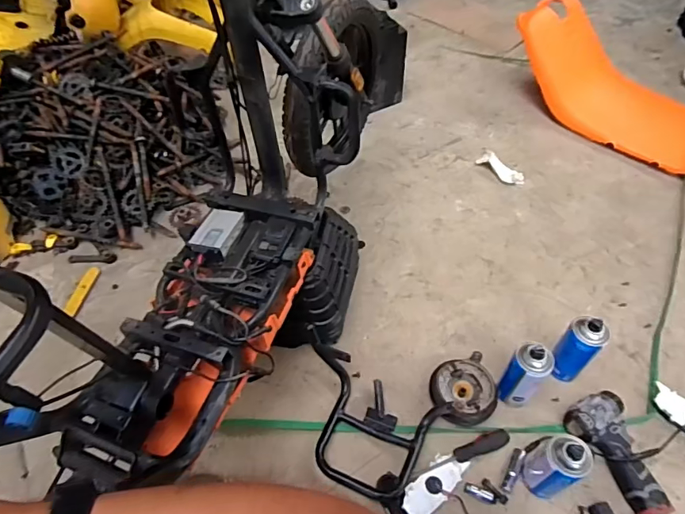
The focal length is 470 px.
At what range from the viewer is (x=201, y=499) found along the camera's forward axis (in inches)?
10.90

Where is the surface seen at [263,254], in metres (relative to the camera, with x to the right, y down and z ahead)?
(-0.138, -0.005, 0.811)

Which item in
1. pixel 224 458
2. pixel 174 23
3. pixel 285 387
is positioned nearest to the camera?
pixel 224 458

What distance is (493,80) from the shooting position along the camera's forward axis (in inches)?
63.20

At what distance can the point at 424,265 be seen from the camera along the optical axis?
1.14 m

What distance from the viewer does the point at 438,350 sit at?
3.263ft

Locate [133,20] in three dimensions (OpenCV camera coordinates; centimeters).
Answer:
(-72.3, -81.8, 159.9)

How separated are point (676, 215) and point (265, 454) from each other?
116.1cm

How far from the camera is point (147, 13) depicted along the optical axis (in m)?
1.60

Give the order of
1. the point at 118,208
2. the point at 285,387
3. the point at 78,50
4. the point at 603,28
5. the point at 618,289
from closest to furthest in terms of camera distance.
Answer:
the point at 285,387
the point at 618,289
the point at 118,208
the point at 78,50
the point at 603,28

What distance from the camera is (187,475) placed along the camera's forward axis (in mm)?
828

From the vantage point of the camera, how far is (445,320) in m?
1.04

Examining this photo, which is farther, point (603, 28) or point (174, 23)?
point (603, 28)

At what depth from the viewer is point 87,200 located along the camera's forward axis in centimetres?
121.1

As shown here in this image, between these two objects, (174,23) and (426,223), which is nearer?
(426,223)

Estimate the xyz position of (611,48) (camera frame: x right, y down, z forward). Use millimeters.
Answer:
(960, -744, 1702)

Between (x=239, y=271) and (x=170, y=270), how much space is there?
12.5cm

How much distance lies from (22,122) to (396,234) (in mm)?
1052

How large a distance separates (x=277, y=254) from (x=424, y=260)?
0.46 metres

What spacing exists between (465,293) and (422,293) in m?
0.10

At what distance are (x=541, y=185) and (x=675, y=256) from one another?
35.4cm

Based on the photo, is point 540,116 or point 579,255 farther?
point 540,116

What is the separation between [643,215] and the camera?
48.14 inches
